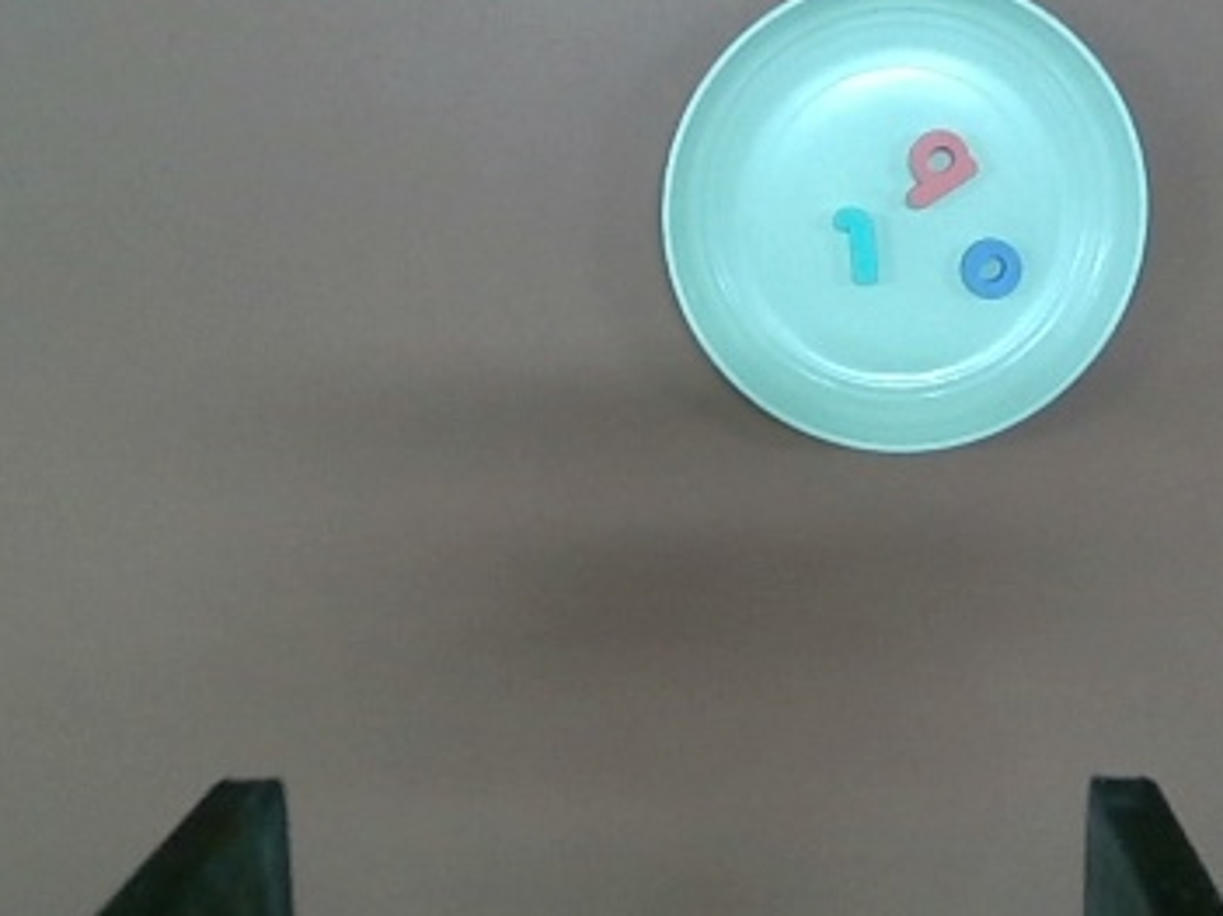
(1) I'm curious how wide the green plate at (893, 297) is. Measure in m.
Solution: About 0.197 m.
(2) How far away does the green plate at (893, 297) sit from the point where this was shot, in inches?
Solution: Estimated at 22.6 in.
